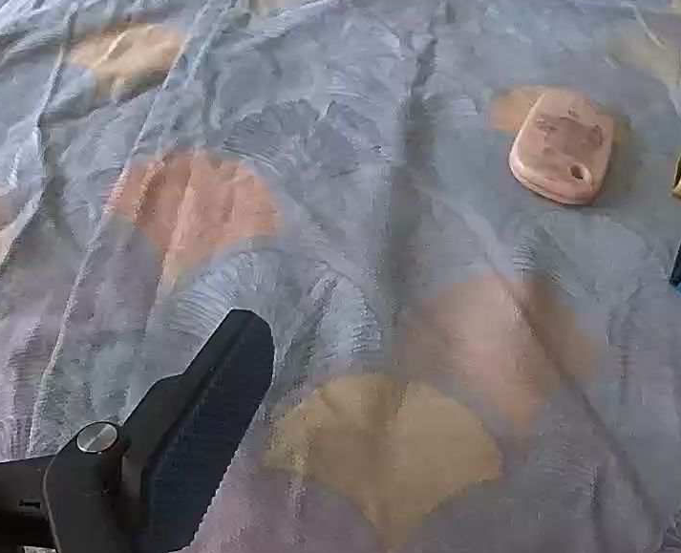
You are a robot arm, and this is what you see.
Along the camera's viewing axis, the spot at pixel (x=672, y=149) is 21 centimetres out.
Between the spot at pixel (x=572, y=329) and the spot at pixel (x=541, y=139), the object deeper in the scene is the spot at pixel (x=541, y=139).
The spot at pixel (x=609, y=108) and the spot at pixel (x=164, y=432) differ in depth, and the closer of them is the spot at pixel (x=164, y=432).
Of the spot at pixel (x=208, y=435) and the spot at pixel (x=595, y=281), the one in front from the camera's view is the spot at pixel (x=208, y=435).
